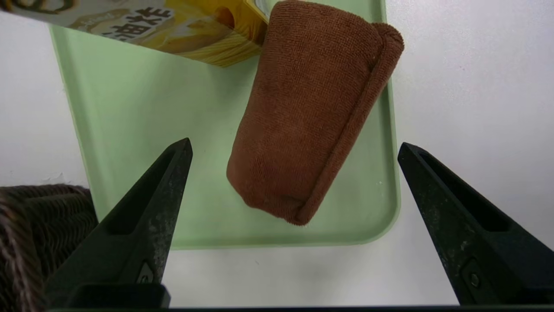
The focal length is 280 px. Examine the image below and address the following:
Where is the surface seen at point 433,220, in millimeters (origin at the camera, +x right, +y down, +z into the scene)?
(56, 22, 99)

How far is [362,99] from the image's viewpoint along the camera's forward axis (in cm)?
15.3

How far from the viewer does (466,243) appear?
8.0 centimetres

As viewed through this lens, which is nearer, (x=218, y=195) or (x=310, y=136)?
(x=310, y=136)

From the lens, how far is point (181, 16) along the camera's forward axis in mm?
110

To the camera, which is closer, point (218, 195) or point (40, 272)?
point (40, 272)

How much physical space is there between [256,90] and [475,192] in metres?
0.119

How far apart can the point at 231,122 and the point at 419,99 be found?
142 mm

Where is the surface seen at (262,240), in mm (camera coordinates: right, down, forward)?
(-12, 73, 246)

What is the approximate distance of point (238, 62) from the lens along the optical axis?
0.220 m

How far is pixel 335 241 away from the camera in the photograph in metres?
0.229

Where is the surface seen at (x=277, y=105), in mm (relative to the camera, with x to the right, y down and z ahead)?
(1, -29, 154)

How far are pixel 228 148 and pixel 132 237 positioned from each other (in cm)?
16.7

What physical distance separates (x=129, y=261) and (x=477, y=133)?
0.715 ft

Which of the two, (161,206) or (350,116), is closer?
(161,206)

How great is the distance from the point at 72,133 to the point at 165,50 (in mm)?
199

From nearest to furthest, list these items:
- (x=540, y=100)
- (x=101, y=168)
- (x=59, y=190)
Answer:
(x=540, y=100), (x=59, y=190), (x=101, y=168)

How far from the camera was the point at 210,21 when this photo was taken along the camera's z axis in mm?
124

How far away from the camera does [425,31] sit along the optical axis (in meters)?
0.187

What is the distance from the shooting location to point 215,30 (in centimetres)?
13.8

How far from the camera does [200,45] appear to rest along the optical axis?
15.3 cm

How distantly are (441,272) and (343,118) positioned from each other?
0.510 feet

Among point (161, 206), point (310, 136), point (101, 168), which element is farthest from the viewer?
point (101, 168)
